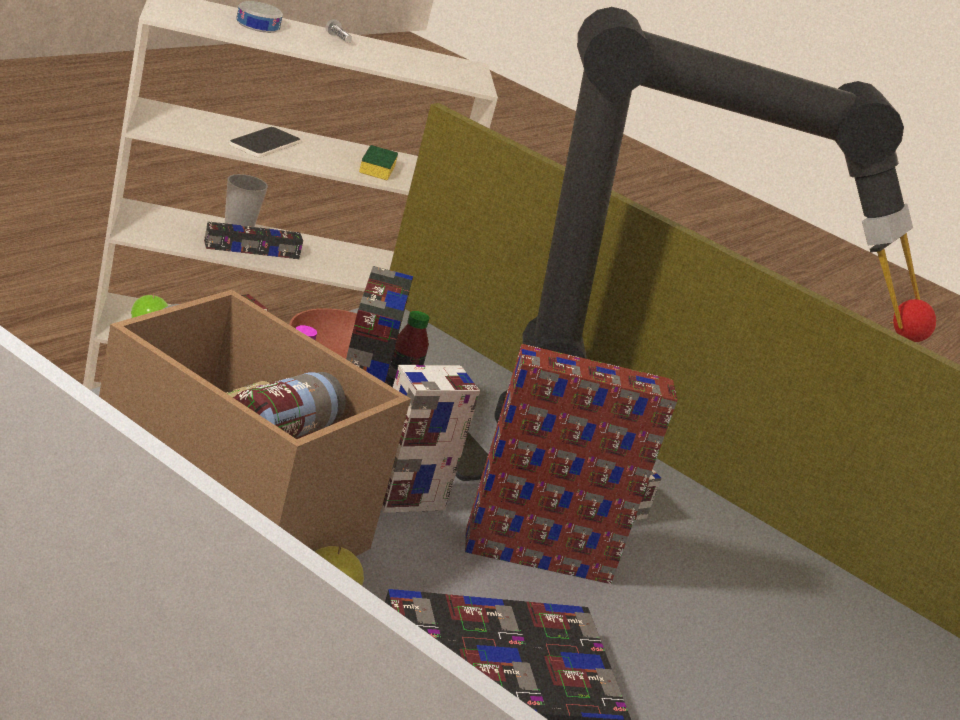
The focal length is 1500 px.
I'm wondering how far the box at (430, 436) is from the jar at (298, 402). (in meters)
The segment joining the jar at (298, 402) and the box at (430, 436) has a length of 0.24 metres.
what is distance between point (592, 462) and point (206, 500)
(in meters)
In the real scene, point (592, 462) and point (206, 500) are separated by 0.74 metres, point to point.
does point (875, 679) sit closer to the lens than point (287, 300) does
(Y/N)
Y
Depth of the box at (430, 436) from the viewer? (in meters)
The box at (430, 436) appears at a camera distance of 1.92 metres.
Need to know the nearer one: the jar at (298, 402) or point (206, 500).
The nearer to the camera, of the jar at (298, 402) and point (206, 500), is point (206, 500).
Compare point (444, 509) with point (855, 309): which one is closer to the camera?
Comparing point (444, 509) and point (855, 309), the smaller distance from the camera belongs to point (444, 509).
